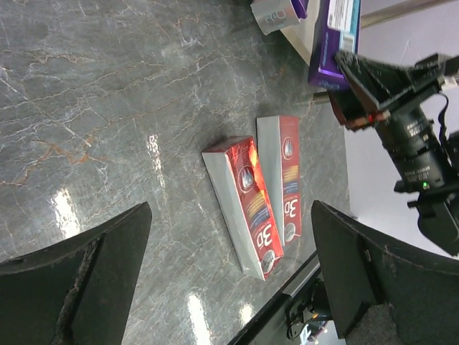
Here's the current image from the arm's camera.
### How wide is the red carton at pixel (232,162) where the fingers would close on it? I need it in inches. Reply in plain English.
Close to 2.6 inches.

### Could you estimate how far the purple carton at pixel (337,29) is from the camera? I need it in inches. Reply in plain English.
Somewhere near 12.9 inches.

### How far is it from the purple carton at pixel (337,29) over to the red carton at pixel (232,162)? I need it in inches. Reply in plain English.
Somewhere around 7.9 inches.

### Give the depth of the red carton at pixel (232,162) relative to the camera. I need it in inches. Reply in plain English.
The red carton at pixel (232,162) sits about 13.0 inches away.

